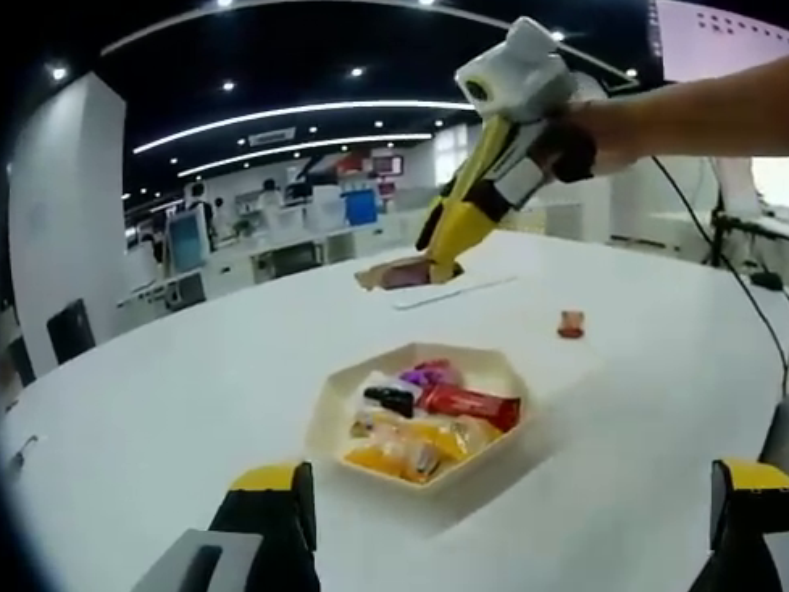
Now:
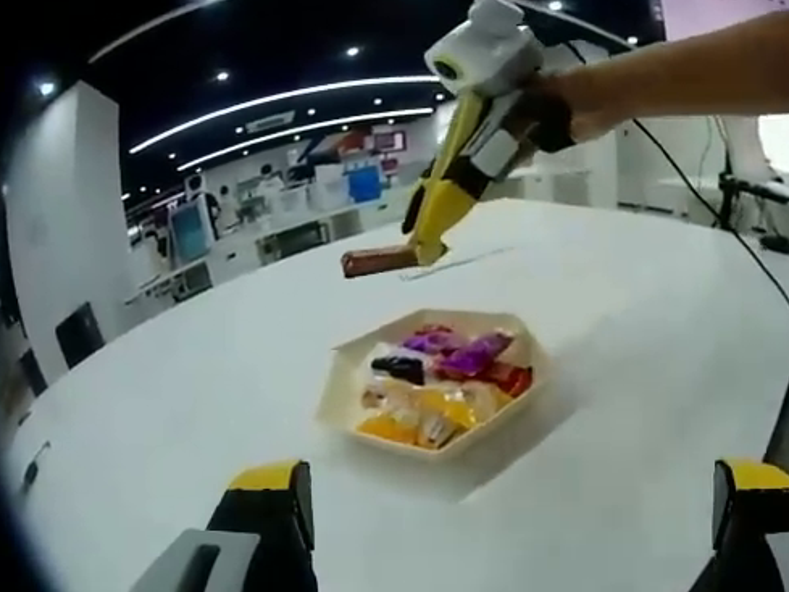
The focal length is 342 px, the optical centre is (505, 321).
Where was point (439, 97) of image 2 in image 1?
[439, 124]
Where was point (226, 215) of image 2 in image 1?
[221, 227]
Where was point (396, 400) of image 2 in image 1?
[384, 433]
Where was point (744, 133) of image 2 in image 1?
[737, 167]
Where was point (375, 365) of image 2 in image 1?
[367, 394]
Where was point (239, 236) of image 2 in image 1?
[234, 250]
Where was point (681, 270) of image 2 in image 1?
[671, 307]
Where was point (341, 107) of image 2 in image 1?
[342, 127]
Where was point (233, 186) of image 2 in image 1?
[230, 198]
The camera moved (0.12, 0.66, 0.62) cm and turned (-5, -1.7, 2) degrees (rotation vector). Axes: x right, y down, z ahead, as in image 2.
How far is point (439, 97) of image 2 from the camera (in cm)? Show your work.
In image 1: (439, 124)
Lens distortion: too large to triangulate
Depth ≈ 538.8 cm
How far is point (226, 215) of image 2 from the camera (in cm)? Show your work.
In image 1: (221, 227)
Lens distortion: too large to triangulate
Depth ≈ 400.8 cm
